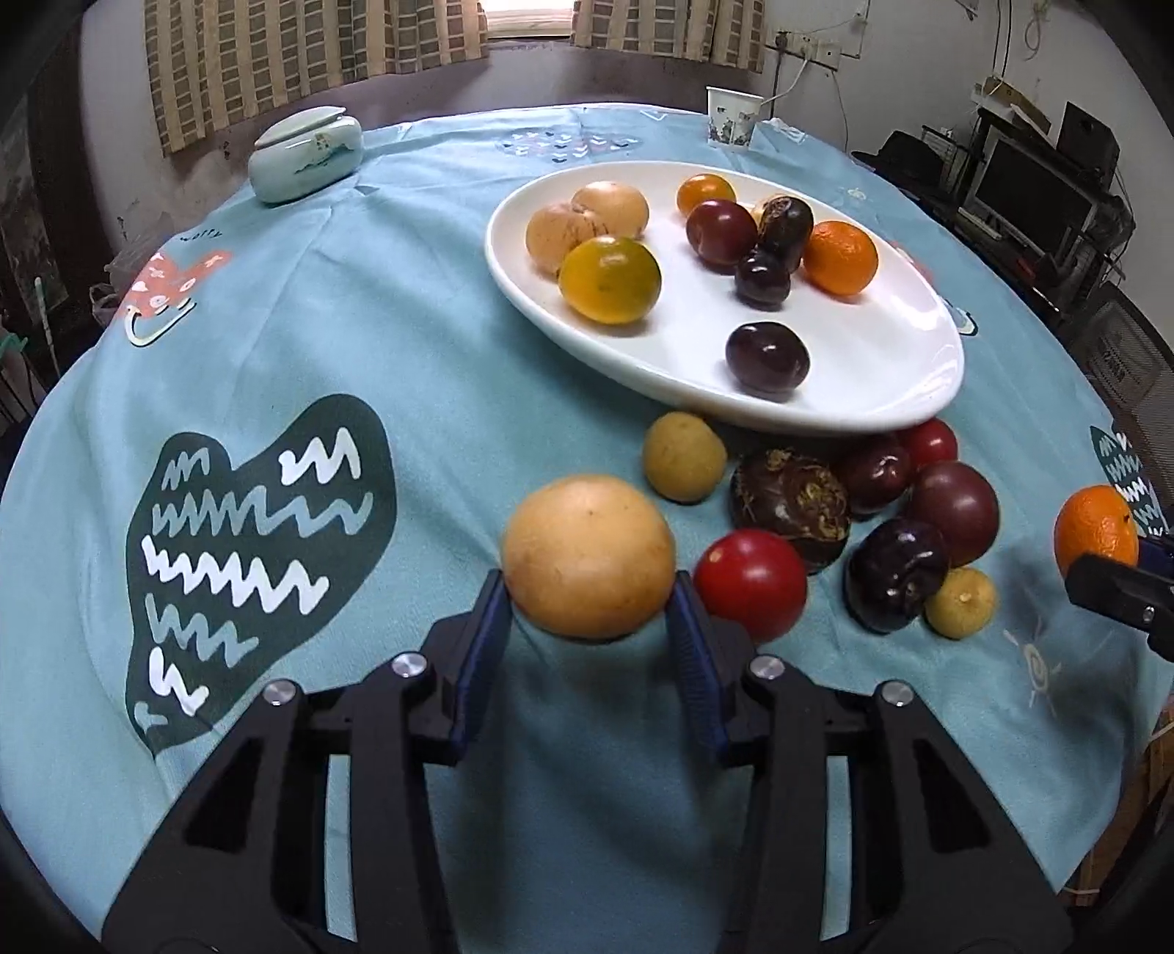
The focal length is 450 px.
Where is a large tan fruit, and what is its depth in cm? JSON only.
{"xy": [588, 551], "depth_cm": 10.2}
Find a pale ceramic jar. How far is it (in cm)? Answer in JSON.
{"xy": [307, 150], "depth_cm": 30.1}
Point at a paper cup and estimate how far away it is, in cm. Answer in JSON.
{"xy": [731, 111], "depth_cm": 39.8}
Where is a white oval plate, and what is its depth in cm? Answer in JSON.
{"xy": [886, 352], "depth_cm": 19.7}
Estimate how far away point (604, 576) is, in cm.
10.0
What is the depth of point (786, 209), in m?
0.193
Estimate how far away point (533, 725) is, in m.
0.102
